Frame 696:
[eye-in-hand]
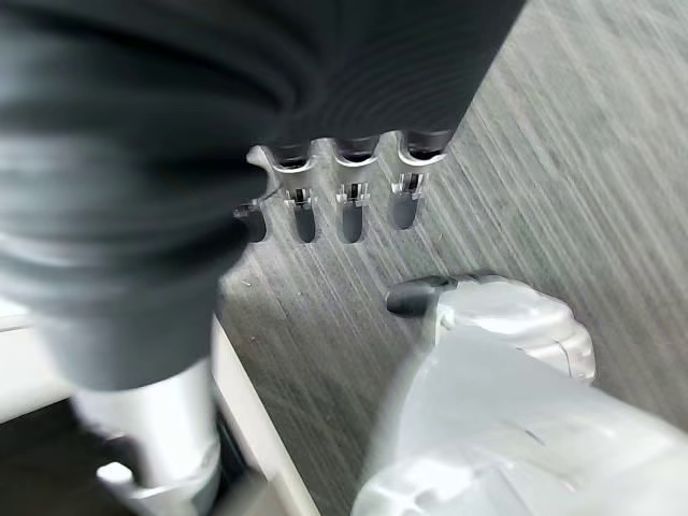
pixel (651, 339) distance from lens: 21.6 inches
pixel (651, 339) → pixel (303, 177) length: 26.7 inches
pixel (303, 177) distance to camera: 6.6 inches
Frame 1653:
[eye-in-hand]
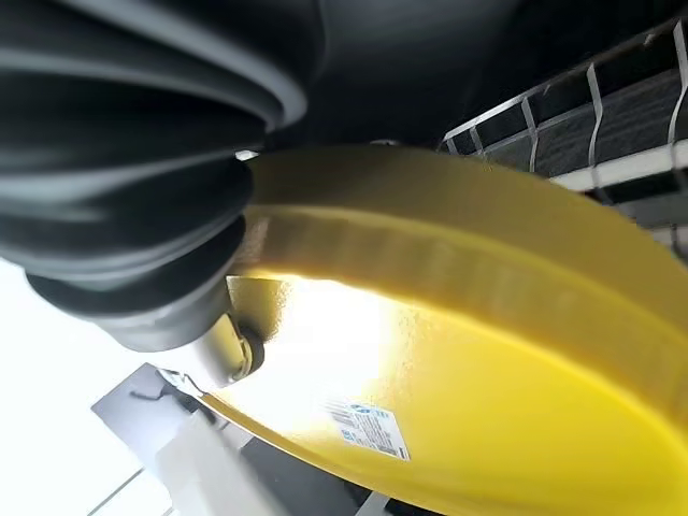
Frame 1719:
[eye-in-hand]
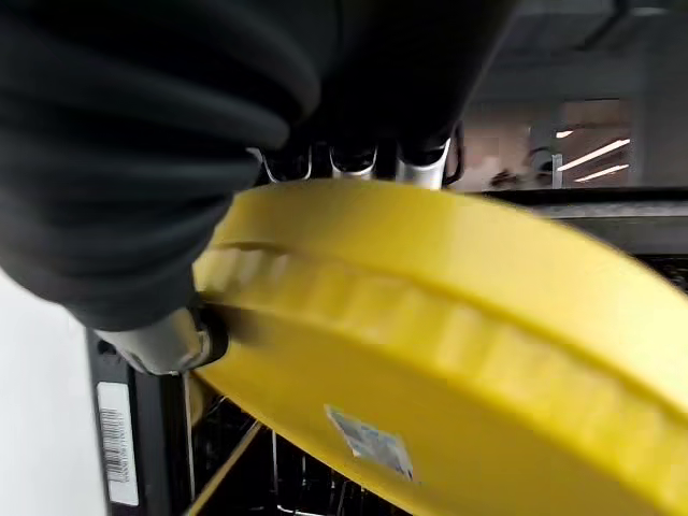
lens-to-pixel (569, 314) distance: 2.5 inches
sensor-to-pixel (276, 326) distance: 3.5 inches
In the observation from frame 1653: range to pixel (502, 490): 7.4 inches
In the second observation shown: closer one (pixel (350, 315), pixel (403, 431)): pixel (350, 315)
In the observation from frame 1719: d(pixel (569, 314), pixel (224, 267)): 3.2 inches
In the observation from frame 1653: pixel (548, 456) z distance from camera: 5.8 inches
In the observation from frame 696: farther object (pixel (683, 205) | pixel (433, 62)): pixel (683, 205)
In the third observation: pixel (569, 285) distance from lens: 2.5 inches
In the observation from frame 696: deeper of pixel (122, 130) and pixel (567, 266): pixel (567, 266)
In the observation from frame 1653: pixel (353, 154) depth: 3.3 inches
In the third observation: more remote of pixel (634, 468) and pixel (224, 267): pixel (224, 267)
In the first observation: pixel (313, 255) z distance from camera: 25.8 inches
